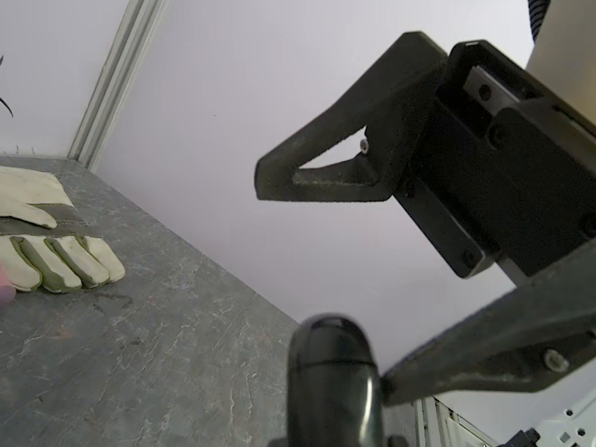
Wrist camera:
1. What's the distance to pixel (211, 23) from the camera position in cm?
71.1
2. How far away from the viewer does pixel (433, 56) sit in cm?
13.6
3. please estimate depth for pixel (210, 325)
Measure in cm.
51.7
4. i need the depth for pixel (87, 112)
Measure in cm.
74.8
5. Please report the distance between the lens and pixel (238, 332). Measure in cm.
53.7
